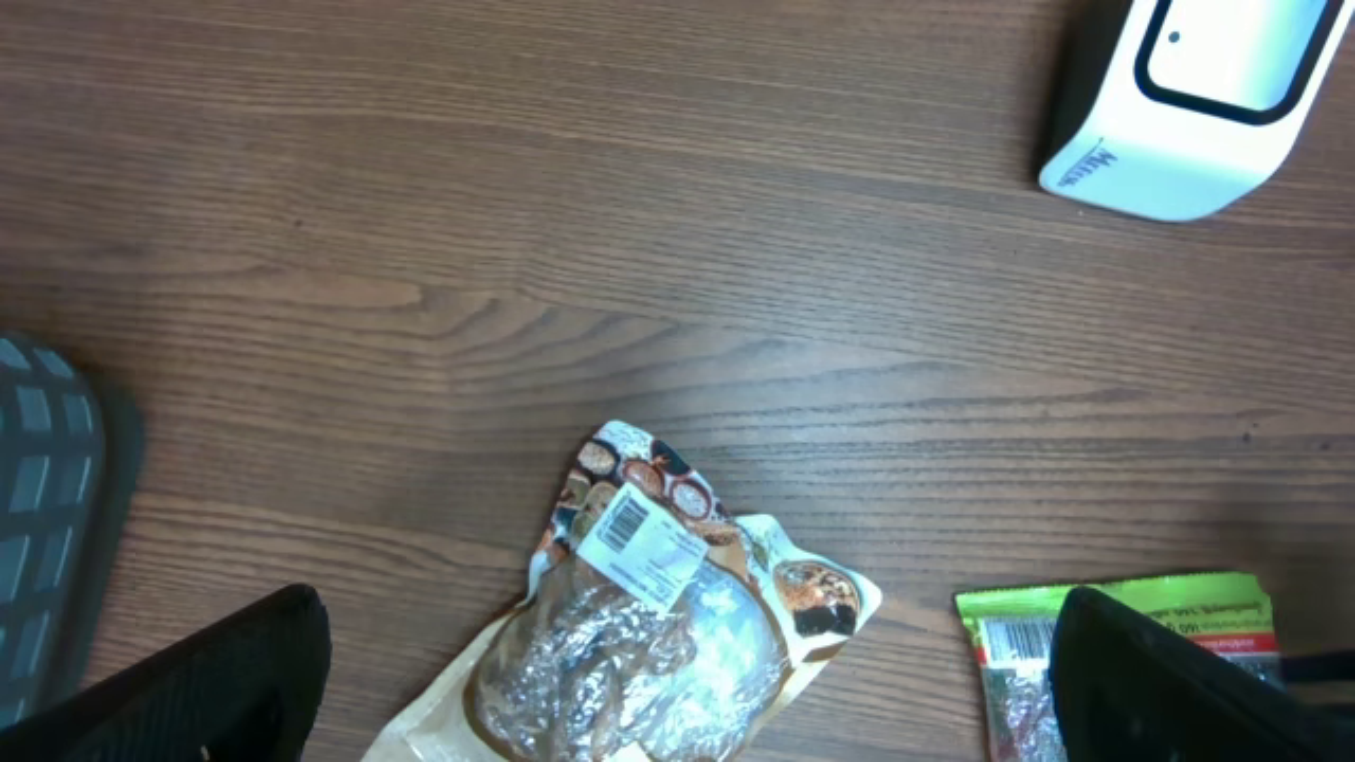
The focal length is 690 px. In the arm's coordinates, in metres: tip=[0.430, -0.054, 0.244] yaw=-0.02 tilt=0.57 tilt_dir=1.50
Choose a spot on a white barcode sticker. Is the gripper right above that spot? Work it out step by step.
White barcode sticker: pixel (638, 547)
Going straight down, the gripper lands at: (664, 510)
Gap right in the image ≈ -0.012 m
Gap up in the image ≈ -0.016 m
Image right, in the arm's axes = (cos(yaw), sin(yaw)) = (cos(-0.02), sin(-0.02)) = (1.000, -0.020)
Image up, in the arm's axes = (-sin(yaw), cos(yaw)) = (0.020, 1.000)
Move = gap right · image right + gap up · image up = -0.012 · (1.000, -0.020) + (-0.016) · (0.020, 1.000) = (-0.012, -0.016) m
Goal = tip + move = (0.430, -0.054) + (-0.012, -0.016) = (0.418, -0.070) m
Distance to move = √((-0.012)² + (-0.016)²) = 0.02000 m
Lined up (within 0.02 m)? 0.02000 ≥ 0.02, so no
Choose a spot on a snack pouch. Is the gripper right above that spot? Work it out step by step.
Snack pouch: pixel (680, 623)
Going straight down, the gripper lands at: (664, 510)
Gap right in the image ≈ 0.007 m
Gap up in the image ≈ -0.049 m
Image right, in the arm's axes = (cos(yaw), sin(yaw)) = (cos(-0.02), sin(-0.02)) = (1.000, -0.020)
Image up, in the arm's axes = (-sin(yaw), cos(yaw)) = (0.020, 1.000)
Move = gap right · image right + gap up · image up = 0.007 · (1.000, -0.020) + (-0.049) · (0.020, 1.000) = (0.006, -0.049) m
Goal = tip + move = (0.430, -0.054) + (0.006, -0.049) = (0.436, -0.103) m
Distance to move = √(0.006² + (-0.049)²) = 0.049 m
Lined up (within 0.02 m)? 0.049 ≥ 0.02, so no
